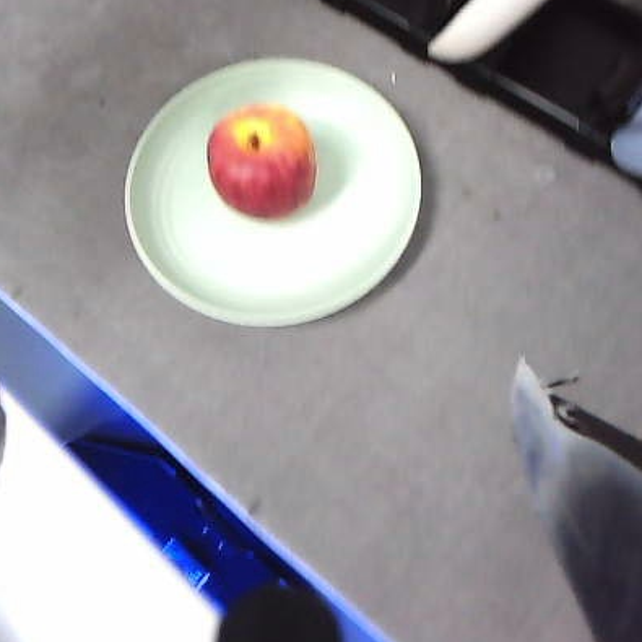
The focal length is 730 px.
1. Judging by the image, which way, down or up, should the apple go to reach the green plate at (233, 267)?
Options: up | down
down
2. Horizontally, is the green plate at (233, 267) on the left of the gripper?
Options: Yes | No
Yes
